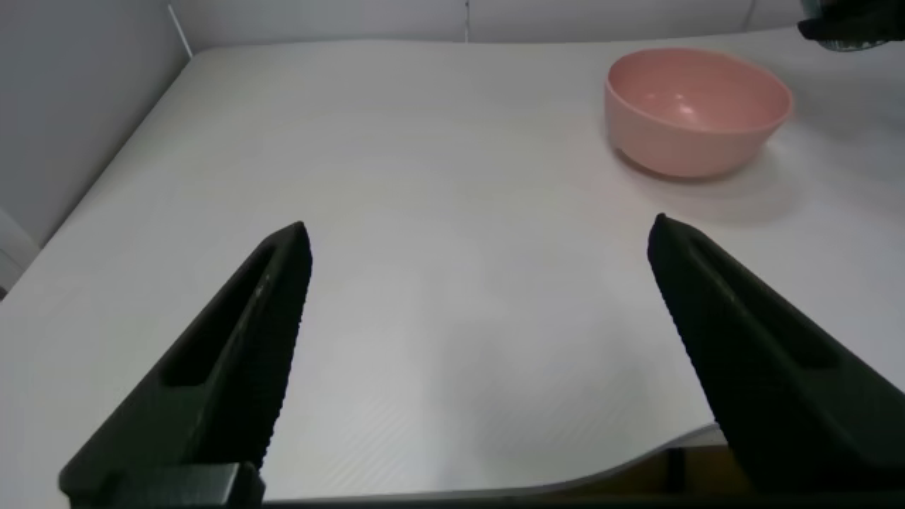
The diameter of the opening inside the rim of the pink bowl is 134 millimetres.
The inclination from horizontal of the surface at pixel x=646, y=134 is 69 degrees.
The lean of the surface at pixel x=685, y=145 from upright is 19 degrees.
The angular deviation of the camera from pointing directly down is 43 degrees.
